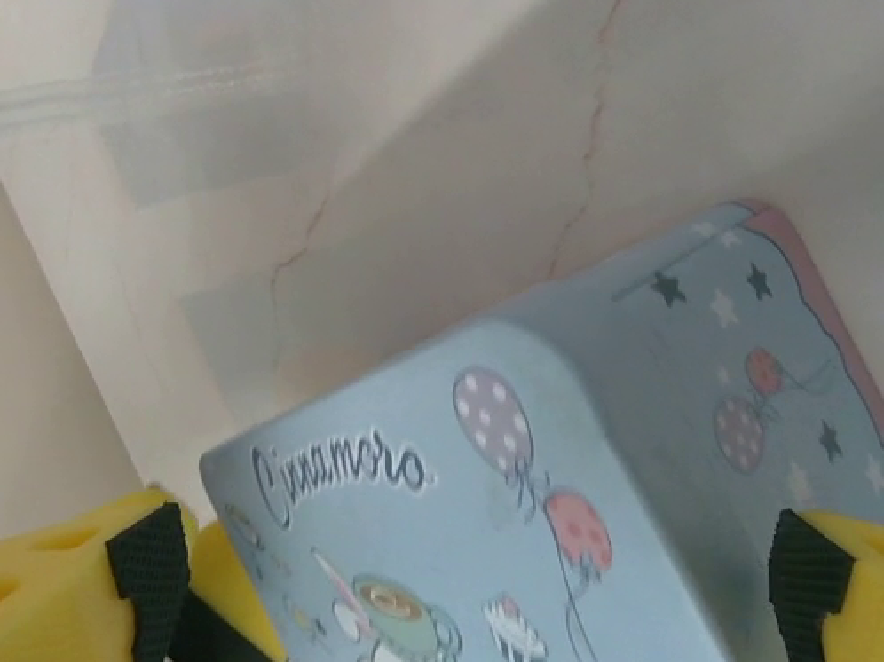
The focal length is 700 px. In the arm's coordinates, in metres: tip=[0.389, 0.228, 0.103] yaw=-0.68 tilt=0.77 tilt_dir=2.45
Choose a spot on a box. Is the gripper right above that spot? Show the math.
Box: at (615, 469)
Spot straight below the gripper: (537, 496)
Error right in the image ≈ 0.012 m
Error up in the image ≈ 0.012 m
Image right, in the arm's axes = (cos(yaw), sin(yaw)) = (cos(-0.68), sin(-0.68)) = (0.778, -0.629)
Image up, in the arm's axes = (-sin(yaw), cos(yaw)) = (0.629, 0.778)
Move = error right × image right + error up × image up = 0.012 × (0.778, -0.629) + 0.012 × (0.629, 0.778) = (0.017, 0.002) m
Goal = tip + move = (0.389, 0.228) + (0.017, 0.002) = (0.406, 0.230) m
Distance to move = √(0.017² + 0.002²) = 0.017 m
Lined up (within 0.02 m)? 0.017 < 0.02, so yes
